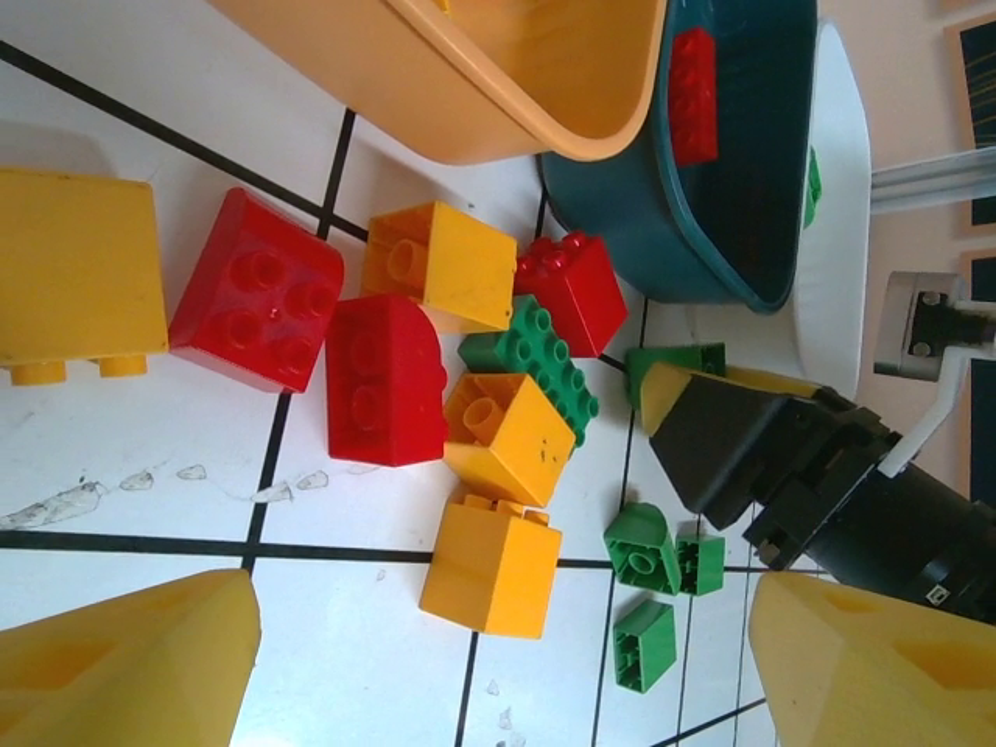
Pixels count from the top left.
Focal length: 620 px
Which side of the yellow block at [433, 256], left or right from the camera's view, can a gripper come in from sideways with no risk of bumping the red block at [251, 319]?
Right.

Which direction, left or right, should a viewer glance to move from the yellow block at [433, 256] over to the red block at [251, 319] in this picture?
Left.

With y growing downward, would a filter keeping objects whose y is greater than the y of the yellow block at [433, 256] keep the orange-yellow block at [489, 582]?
Yes.

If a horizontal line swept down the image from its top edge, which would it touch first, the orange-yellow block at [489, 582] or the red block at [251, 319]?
The red block.

